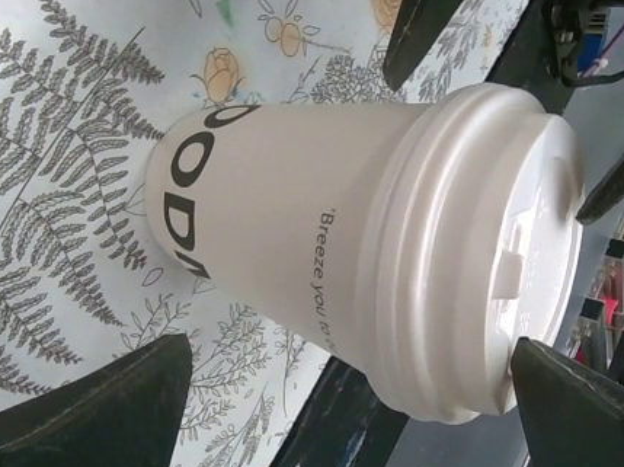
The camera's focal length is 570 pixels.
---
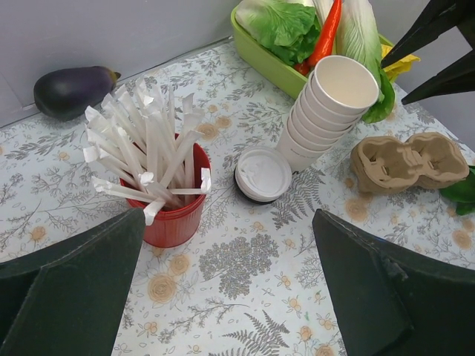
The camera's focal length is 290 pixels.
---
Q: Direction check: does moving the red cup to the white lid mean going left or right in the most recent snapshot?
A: Right.
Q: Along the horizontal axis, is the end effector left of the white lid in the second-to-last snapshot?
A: Yes.
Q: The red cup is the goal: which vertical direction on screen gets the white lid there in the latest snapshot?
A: Down.
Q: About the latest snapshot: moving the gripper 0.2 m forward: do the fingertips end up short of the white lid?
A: Yes.
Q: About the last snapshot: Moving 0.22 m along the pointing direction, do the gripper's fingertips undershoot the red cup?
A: No.
